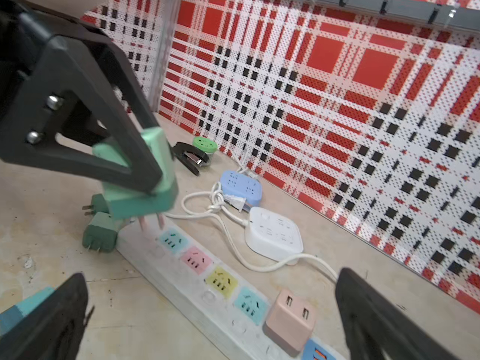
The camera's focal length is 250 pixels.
The white power strip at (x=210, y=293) is the target. Which way does the green plug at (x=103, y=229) have to move in the image to reach it, right or left?
Right.
Against the white power strip, is the green plug down or up in the picture?
Up.
